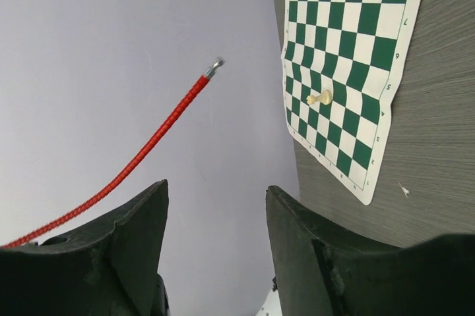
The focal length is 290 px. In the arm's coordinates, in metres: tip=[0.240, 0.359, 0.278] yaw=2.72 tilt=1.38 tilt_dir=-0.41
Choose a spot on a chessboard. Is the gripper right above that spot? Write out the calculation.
Chessboard: at (361, 131)
Where the gripper would land: right of the picture
Gap right in the picture ≈ -0.170 m
Gap up in the picture ≈ -0.175 m
Picture right, in the arm's axes = (cos(yaw), sin(yaw)) = (cos(2.72), sin(2.72)) = (-0.912, 0.409)
Picture up, in the arm's axes = (-sin(yaw), cos(yaw)) = (-0.409, -0.912)
Move = gap right × picture right + gap up × picture up = -0.170 × (-0.912, 0.409) + (-0.175) × (-0.409, -0.912) = (0.227, 0.090) m
New position = tip + move = (0.240, 0.359) + (0.227, 0.090) = (0.467, 0.449) m
Distance to move = √(0.227² + 0.090²) = 0.244 m
Lined up (within 0.02 m)? 0.244 ≥ 0.02, so no
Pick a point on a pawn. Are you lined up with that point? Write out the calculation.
Pawn: at (320, 99)
Where the gripper would land: right of the picture
Gap right in the picture ≈ -0.266 m
Gap up in the picture ≈ -0.188 m
Picture right, in the arm's axes = (cos(yaw), sin(yaw)) = (cos(2.72), sin(2.72)) = (-0.912, 0.409)
Picture up, in the arm's axes = (-sin(yaw), cos(yaw)) = (-0.409, -0.912)
Move = gap right × picture right + gap up × picture up = -0.266 × (-0.912, 0.409) + (-0.188) × (-0.409, -0.912) = (0.319, 0.063) m
New position = tip + move = (0.240, 0.359) + (0.319, 0.063) = (0.559, 0.422) m
Distance to move = √(0.319² + 0.063²) = 0.325 m
Lined up (within 0.02 m)? 0.325 ≥ 0.02, so no
